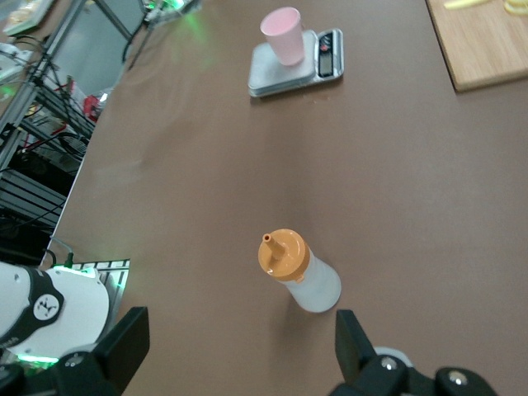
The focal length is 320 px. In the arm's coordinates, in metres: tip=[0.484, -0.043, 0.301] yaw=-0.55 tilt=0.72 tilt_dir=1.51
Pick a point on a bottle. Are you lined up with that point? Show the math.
Bottle: pixel (286, 259)
Where the gripper would land, going straight down: (348, 349)
Error right in the image ≈ -0.024 m
Error up in the image ≈ 0.075 m
Image right, in the arm's axes = (cos(yaw), sin(yaw)) = (cos(-0.55), sin(-0.55)) = (0.853, -0.523)
Image up, in the arm's axes = (-sin(yaw), cos(yaw)) = (0.523, 0.853)
Move = error right * image right + error up * image up = -0.024 * (0.853, -0.523) + 0.075 * (0.523, 0.853) = (0.019, 0.077) m
New position = tip + move = (0.484, -0.043) + (0.019, 0.077) = (0.503, 0.034) m
Length of the move = sqrt(0.019^2 + 0.077^2) = 0.079 m
Lined up (within 0.02 m)? 0.079 >= 0.02, so no
